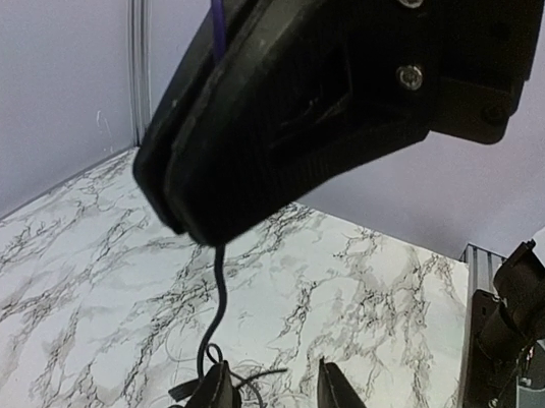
Along the depth axis, the spot at pixel (414, 328) lies beyond the spot at pixel (541, 243) by 0.105 m.
Along the depth axis, the spot at pixel (337, 182) lies beyond the spot at pixel (382, 348) by 0.246 m.
Along the depth axis, the spot at pixel (0, 182) lies beyond the spot at pixel (165, 365) by 0.152 m.
From where the picture was taken, the spot at pixel (524, 229) is about 0.474 m away.
